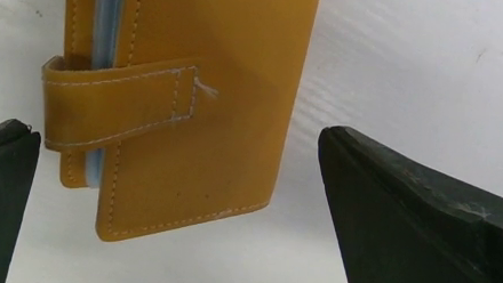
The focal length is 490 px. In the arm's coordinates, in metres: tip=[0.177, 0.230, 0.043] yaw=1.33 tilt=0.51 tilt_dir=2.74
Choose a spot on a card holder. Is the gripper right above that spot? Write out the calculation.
Card holder: at (180, 112)
Going straight down, the gripper lands at: (174, 118)
Offset right in the image ≈ 0.002 m
Offset up in the image ≈ 0.001 m
Image right, in the arm's axes = (cos(yaw), sin(yaw)) = (cos(1.33), sin(1.33)) = (0.238, 0.971)
Image up, in the arm's axes = (-sin(yaw), cos(yaw)) = (-0.971, 0.238)
Move = offset right × image right + offset up × image up = 0.002 × (0.238, 0.971) + 0.001 × (-0.971, 0.238) = (0.000, 0.002) m
Goal = tip + move = (0.177, 0.230) + (0.000, 0.002) = (0.177, 0.232) m
Distance to move = √(0.000² + 0.002²) = 0.002 m
Lined up (within 0.02 m)? 0.002 < 0.02, so yes
